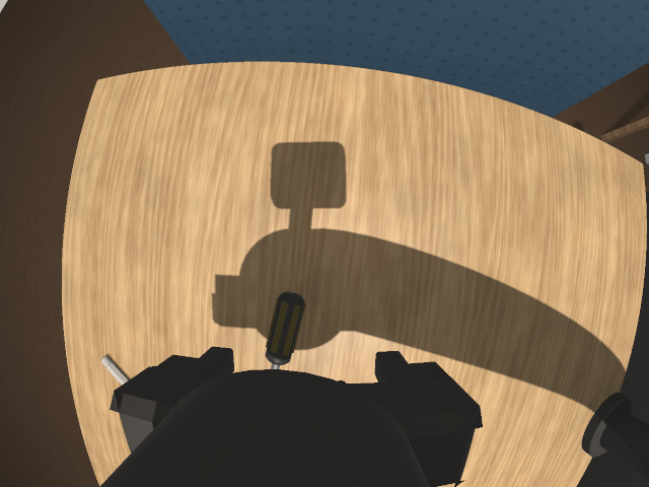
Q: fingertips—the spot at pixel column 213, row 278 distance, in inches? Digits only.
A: 4.0
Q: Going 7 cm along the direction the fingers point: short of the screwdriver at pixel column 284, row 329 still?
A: no
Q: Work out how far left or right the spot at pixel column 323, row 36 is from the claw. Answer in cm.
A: 1.2 to the right
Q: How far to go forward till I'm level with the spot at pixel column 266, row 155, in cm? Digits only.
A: 6.0
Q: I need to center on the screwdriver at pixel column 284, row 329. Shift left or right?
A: left
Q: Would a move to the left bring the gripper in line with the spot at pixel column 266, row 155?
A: yes
